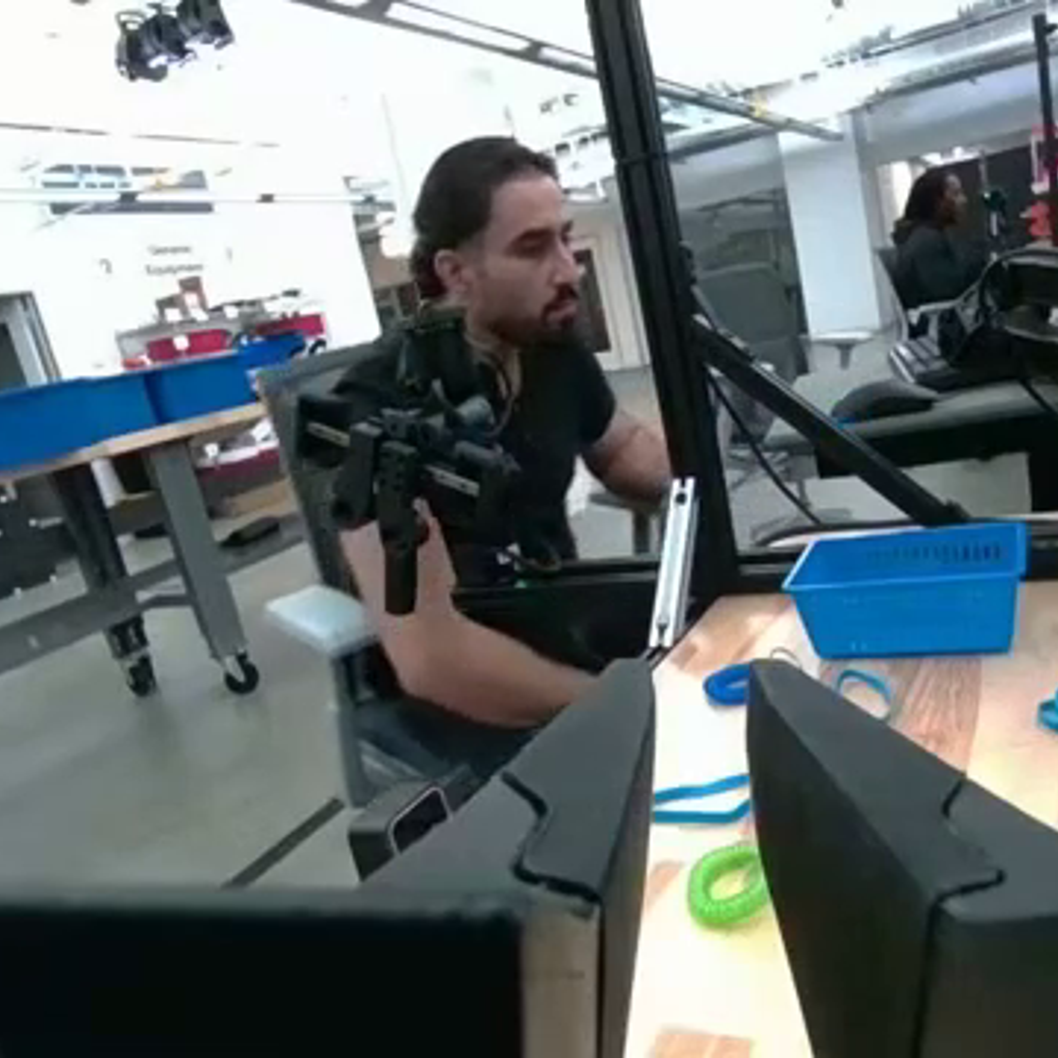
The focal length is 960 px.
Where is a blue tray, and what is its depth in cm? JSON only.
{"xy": [897, 592], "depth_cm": 62.0}
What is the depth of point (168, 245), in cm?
448.9
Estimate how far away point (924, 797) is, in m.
0.07
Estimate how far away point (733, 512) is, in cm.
89.3
